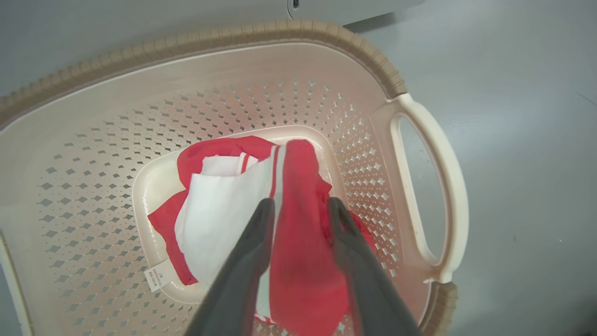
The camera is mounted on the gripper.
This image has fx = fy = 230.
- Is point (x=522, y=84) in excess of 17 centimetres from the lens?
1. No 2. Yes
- 2
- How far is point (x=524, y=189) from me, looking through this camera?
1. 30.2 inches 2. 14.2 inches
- 2
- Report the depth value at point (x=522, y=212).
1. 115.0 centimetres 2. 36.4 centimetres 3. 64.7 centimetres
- 2
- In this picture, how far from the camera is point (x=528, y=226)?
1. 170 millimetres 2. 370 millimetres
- 2
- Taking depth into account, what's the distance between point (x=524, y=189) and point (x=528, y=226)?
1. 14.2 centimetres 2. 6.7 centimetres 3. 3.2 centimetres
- 2
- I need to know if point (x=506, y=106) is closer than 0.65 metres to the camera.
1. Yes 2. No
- 1
